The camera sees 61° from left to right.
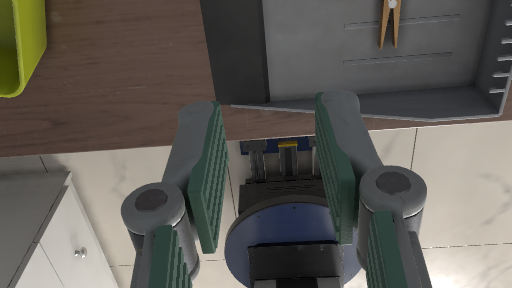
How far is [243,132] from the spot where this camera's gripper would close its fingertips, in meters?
0.256

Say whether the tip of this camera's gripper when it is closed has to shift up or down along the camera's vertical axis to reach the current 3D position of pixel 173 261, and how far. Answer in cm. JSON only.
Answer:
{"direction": "down", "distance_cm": 2.2}

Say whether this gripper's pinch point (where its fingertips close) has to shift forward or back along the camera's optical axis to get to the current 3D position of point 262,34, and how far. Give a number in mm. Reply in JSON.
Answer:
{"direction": "forward", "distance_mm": 195}

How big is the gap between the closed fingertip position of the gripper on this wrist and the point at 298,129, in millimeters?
255

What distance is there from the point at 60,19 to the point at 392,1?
0.805 ft

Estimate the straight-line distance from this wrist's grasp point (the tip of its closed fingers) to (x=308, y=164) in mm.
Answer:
1306

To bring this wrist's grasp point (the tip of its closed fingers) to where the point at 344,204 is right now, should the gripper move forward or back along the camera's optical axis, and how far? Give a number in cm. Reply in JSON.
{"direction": "back", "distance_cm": 2.7}

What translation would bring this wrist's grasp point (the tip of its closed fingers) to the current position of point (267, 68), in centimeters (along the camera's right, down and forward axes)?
(0.5, -6.3, 21.3)

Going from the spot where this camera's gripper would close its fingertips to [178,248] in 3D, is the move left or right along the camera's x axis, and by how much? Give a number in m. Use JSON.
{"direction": "left", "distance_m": 0.022}

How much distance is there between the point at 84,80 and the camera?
361 mm

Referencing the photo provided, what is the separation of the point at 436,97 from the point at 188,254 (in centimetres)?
29.5

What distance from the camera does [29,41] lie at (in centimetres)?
29.6

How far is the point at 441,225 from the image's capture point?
159.3 centimetres

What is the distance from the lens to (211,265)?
1728mm

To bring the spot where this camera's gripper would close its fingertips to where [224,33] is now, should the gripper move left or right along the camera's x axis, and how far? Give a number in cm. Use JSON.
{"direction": "left", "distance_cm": 2.9}

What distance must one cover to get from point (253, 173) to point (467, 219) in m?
0.808

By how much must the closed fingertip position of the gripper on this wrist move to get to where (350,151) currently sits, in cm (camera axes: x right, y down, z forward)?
(2.0, -0.1, -2.4)

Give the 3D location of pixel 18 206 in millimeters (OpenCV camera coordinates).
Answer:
(-720, 190, 1327)

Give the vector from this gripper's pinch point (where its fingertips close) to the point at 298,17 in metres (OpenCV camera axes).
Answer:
(0.027, -0.097, 0.189)

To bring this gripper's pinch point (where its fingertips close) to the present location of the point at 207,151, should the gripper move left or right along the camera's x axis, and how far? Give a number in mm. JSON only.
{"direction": "left", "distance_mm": 18}
